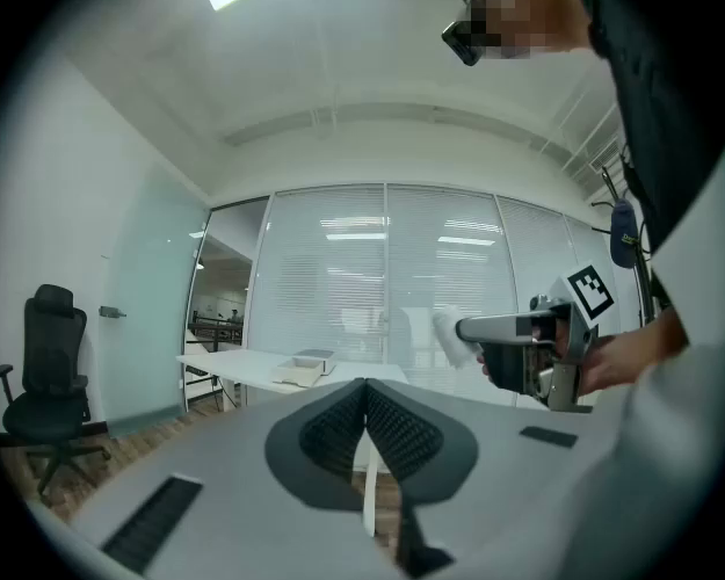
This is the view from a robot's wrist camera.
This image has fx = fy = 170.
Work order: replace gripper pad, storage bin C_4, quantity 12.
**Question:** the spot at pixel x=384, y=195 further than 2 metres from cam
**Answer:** No.

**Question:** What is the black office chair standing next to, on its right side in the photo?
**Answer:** An open frosted glass door

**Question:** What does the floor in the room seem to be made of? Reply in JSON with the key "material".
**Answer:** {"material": "wood"}

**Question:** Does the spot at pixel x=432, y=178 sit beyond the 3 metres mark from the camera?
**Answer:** No.

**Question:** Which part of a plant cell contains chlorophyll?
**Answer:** The chloroplasts

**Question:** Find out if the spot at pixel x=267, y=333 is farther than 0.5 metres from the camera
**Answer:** Yes.

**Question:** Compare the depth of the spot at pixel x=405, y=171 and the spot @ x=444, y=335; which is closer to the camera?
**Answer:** The spot @ x=444, y=335.

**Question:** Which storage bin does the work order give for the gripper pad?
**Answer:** The work order gives storage bin C_4.

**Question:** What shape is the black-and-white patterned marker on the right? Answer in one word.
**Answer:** Square

